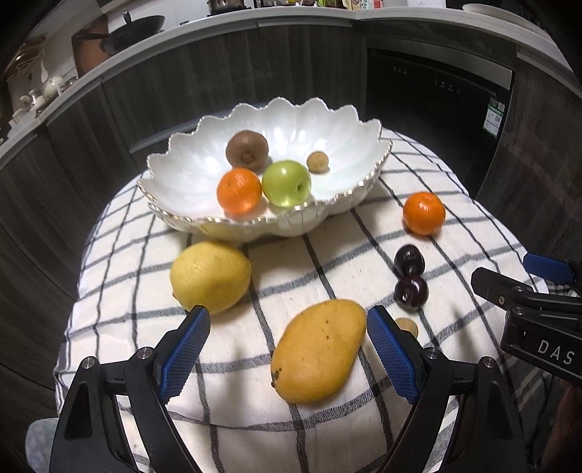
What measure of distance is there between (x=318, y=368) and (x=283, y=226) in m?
0.095

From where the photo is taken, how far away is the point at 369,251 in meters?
0.197

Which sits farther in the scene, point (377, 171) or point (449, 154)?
point (449, 154)

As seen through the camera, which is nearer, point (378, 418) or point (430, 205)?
point (378, 418)

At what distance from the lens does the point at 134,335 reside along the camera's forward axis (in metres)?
0.156

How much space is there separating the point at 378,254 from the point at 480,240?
0.450ft

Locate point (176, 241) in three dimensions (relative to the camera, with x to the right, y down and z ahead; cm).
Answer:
(-12.4, -0.8, 22.6)

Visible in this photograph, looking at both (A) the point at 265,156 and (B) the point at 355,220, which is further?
(A) the point at 265,156

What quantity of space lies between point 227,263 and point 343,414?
129 millimetres

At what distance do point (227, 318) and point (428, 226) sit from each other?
0.197 m

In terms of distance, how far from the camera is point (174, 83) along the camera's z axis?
54.8 cm

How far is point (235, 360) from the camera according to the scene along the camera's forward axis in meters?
0.145

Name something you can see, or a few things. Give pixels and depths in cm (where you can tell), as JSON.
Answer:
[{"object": "wok", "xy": [127, 28]}, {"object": "green apple", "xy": [287, 183], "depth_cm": 20.2}, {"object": "lemon", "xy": [210, 276], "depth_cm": 13.9}, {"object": "small brown fruit", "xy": [317, 162], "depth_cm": 25.1}, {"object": "white scalloped bowl", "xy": [181, 174], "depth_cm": 26.1}, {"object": "mango", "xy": [319, 350], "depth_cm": 11.4}]

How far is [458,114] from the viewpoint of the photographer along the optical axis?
1.190 ft

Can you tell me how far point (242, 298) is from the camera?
179 millimetres

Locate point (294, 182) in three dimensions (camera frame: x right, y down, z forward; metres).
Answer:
(0.005, -0.061, 0.203)

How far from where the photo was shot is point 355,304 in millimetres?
141

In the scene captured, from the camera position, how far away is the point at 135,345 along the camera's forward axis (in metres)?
0.150
